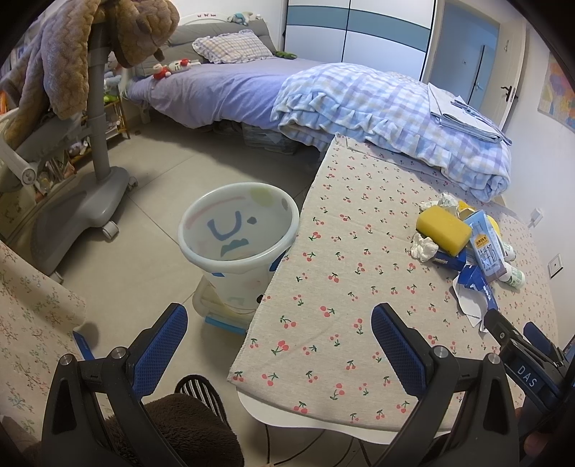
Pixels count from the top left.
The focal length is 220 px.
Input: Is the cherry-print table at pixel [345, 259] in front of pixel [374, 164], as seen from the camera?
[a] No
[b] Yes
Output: b
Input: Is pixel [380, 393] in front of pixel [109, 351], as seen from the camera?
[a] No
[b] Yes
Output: b
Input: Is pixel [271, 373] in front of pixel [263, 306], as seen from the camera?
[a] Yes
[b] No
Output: a
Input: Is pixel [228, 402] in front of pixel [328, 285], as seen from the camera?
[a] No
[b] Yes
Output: a
